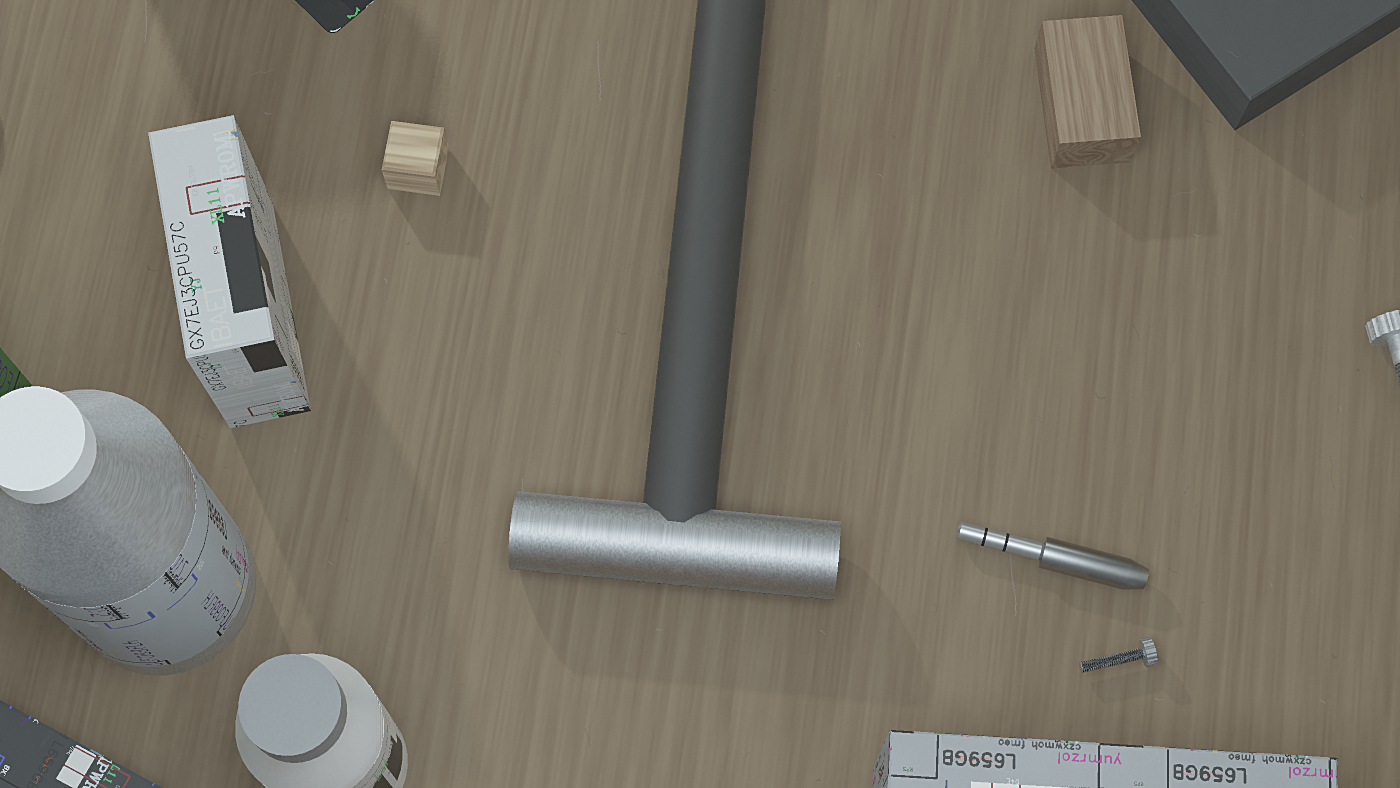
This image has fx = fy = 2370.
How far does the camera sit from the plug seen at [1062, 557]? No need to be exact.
Roughly 0.80 meters.

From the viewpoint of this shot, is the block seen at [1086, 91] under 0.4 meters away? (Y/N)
N.

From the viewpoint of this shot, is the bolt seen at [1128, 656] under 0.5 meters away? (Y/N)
N.

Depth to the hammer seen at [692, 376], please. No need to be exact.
Roughly 0.81 meters.

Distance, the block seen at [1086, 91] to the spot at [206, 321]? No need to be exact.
Roughly 0.32 meters.

